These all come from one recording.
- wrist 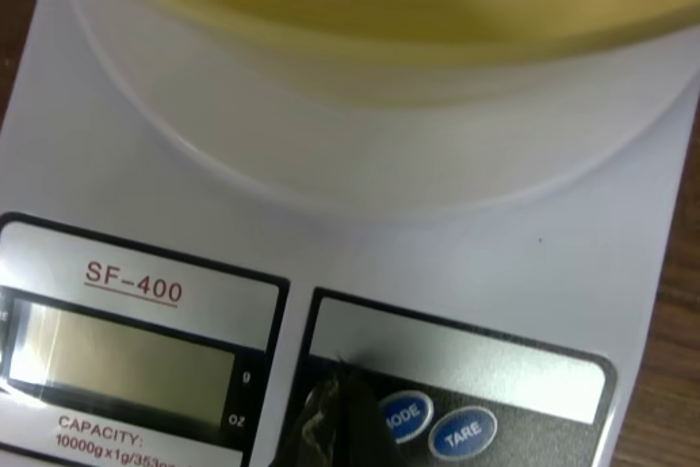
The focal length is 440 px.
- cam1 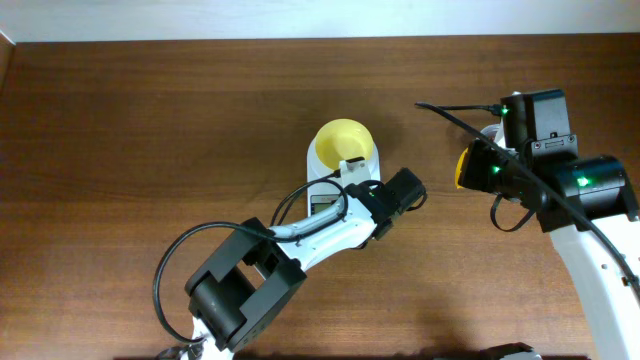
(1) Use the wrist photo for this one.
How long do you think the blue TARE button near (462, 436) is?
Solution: 1.6cm
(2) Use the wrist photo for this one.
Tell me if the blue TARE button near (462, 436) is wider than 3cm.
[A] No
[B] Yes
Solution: A
